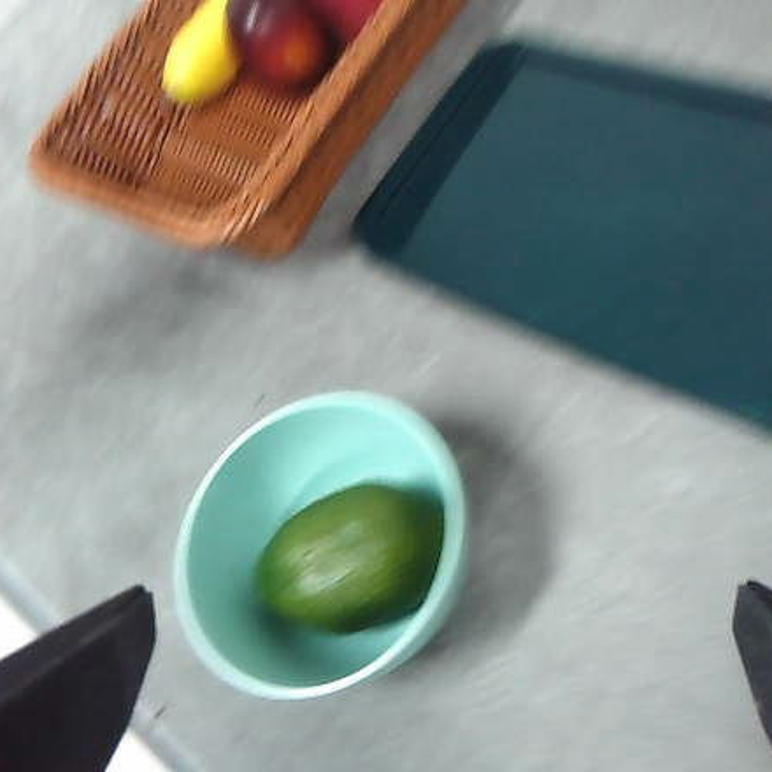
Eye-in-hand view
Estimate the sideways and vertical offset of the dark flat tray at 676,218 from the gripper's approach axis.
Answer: right by 10.9 cm; up by 2.5 cm
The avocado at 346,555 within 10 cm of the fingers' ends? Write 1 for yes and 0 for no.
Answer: 0
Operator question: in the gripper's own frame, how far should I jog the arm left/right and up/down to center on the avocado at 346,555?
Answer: left by 3.7 cm; down by 8.3 cm
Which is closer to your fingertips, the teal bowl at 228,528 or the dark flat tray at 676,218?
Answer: the teal bowl
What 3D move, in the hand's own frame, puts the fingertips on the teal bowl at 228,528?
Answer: left by 9.1 cm; down by 9.2 cm; forward by 19.0 cm
